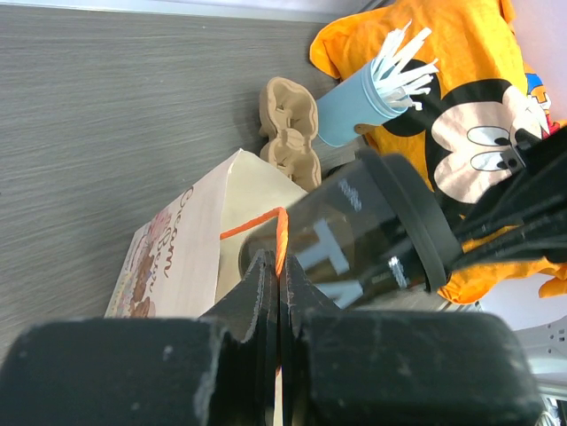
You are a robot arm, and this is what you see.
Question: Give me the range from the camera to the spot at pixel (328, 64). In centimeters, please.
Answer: Approximately 75.9 centimeters.

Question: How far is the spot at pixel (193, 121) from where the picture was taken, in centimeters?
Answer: Approximately 53.6 centimeters.

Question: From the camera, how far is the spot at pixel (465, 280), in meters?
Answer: Approximately 0.762 meters.

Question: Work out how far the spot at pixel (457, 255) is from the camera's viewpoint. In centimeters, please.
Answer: Approximately 17.7 centimeters.

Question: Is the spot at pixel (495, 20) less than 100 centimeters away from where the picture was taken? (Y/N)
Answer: Y.

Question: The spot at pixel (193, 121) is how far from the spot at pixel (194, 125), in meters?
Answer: Approximately 0.007 meters.

